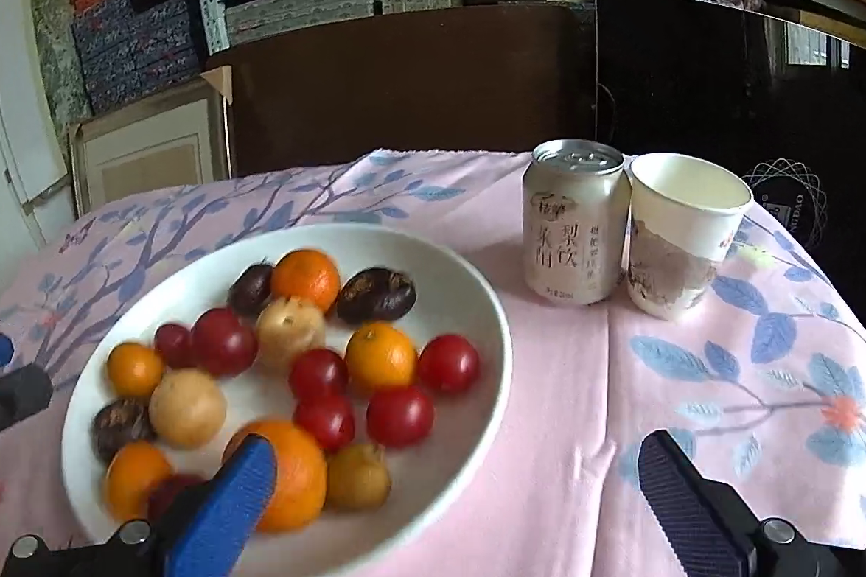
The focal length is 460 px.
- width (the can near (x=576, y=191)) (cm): 6
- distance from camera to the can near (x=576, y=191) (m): 0.23
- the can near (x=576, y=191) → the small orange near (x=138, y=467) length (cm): 26
